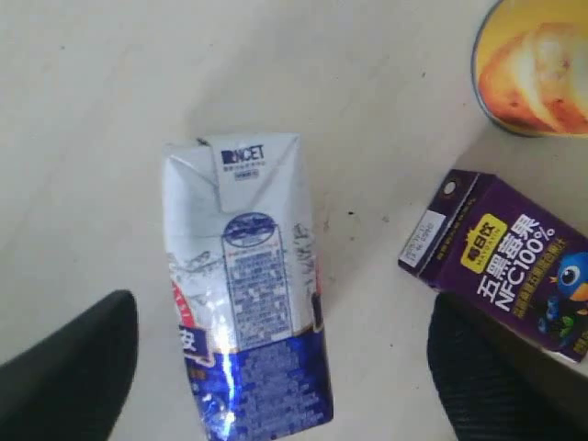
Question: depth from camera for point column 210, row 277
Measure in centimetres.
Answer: 14 cm

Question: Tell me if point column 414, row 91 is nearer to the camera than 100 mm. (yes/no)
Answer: No

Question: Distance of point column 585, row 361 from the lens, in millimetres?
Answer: 212 mm

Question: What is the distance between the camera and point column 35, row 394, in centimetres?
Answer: 7 cm

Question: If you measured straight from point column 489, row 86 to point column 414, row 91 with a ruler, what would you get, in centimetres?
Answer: 3 cm

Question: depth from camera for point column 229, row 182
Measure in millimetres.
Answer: 132 mm

